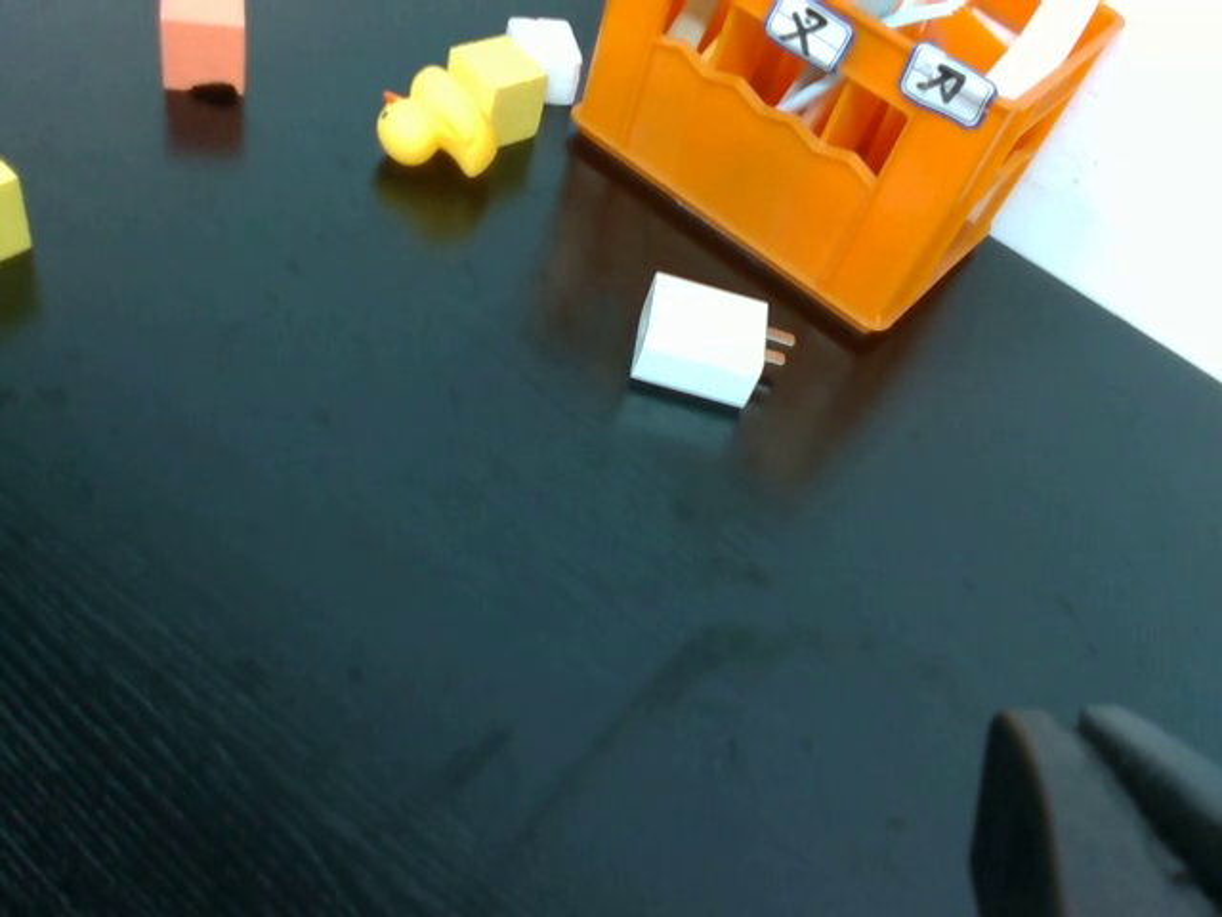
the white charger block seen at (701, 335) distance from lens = 49.4 cm
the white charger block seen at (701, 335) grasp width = 5.5 cm
